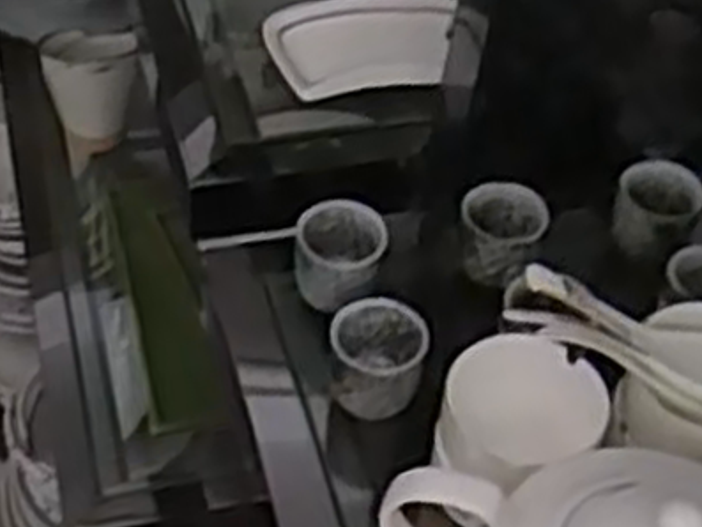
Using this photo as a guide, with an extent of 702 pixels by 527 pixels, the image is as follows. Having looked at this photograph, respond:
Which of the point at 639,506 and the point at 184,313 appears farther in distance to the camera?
the point at 184,313

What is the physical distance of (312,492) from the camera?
1.351 metres

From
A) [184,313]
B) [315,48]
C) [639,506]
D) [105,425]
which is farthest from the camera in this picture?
[105,425]

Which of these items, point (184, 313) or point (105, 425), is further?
point (105, 425)

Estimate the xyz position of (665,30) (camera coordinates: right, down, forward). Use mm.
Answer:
(490, -362, 2104)

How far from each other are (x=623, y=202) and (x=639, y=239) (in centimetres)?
2.3

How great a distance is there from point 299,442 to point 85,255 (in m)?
0.434

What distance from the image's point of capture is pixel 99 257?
1634 millimetres

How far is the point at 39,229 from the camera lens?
1.598 meters

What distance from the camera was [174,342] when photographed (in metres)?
1.226

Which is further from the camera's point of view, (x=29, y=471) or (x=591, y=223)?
(x=29, y=471)

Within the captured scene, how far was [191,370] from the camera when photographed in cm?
120.2

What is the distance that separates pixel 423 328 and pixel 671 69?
59.21 inches

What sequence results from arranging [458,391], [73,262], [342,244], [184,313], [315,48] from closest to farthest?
[458,391], [342,244], [315,48], [184,313], [73,262]

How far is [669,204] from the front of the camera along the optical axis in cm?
78.5

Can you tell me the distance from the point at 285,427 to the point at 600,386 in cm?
71.2

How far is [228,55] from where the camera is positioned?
1.002 metres

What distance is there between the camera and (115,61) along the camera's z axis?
4.067 feet

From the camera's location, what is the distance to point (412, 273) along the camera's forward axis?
810 millimetres

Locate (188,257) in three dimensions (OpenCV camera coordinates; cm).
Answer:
(-15.0, -0.6, 124.2)

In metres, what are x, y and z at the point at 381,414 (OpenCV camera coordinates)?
(0.015, 0.077, 0.693)

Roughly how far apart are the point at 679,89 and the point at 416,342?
1.444 meters

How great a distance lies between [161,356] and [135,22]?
14.40 inches
